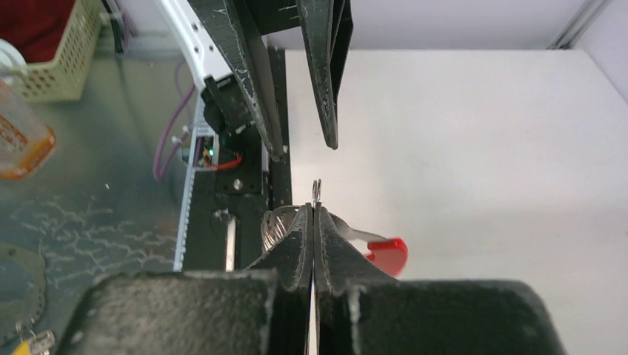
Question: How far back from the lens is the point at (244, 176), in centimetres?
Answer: The depth is 50.2 centimetres.

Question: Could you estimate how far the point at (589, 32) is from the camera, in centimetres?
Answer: 72.6 centimetres from the camera.

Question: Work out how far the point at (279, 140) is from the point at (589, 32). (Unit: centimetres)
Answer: It comes to 91.5 centimetres.

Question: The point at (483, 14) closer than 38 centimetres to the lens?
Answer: No

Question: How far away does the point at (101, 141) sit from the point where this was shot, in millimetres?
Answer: Roughly 526 millimetres.

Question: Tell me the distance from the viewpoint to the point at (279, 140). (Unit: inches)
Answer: That's 6.2 inches.

